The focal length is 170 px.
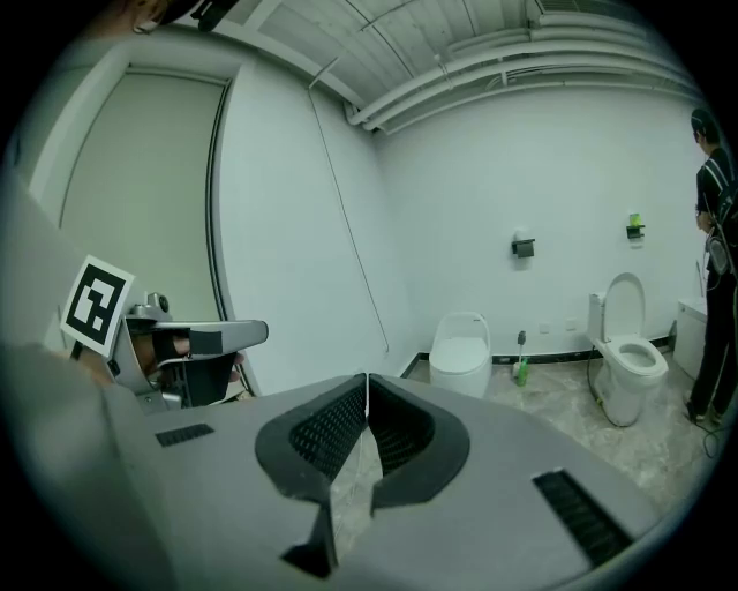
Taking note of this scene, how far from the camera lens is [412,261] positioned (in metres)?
1.689

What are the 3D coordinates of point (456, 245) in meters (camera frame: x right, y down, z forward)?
(0.758, -0.408, 1.423)

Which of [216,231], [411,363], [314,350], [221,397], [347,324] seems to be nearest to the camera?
[221,397]

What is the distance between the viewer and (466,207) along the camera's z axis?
1.294 metres

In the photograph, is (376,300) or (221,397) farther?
(376,300)

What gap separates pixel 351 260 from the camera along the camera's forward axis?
1133mm

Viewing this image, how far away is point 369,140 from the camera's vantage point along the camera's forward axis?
1.523m

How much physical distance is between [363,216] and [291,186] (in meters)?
0.613

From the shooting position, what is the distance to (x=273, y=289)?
72.0 centimetres

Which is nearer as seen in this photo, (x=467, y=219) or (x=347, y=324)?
(x=347, y=324)

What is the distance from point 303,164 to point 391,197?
3.332 ft

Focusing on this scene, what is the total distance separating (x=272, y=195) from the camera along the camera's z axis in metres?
0.729

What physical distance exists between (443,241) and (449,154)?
814 mm

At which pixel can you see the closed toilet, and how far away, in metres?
[460, 353], 1.039 metres

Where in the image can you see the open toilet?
(627, 358)

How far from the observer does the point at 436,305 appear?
1646 millimetres

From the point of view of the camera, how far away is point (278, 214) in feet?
2.473

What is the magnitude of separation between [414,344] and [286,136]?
204.7 cm

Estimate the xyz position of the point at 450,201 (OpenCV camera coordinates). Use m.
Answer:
(0.704, -0.792, 1.356)
